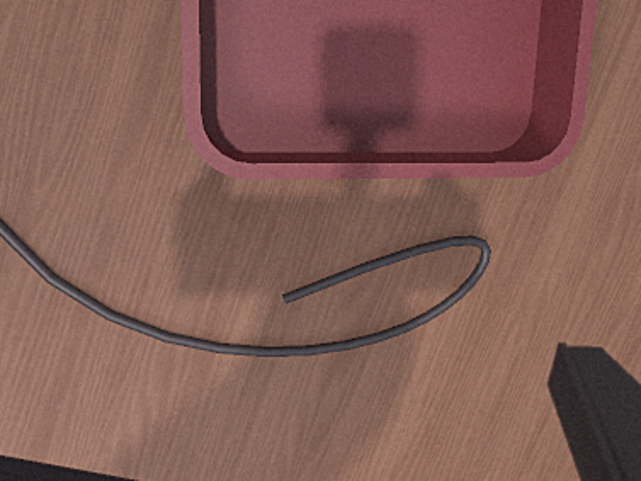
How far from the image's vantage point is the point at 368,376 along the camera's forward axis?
0.41m

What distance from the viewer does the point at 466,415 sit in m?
0.43

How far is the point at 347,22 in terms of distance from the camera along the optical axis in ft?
1.16

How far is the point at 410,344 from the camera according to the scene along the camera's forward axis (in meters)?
0.41

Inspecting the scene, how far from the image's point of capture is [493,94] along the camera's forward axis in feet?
1.25

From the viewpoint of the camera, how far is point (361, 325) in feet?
1.32

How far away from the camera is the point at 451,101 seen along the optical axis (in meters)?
0.38

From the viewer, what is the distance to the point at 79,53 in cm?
33.5
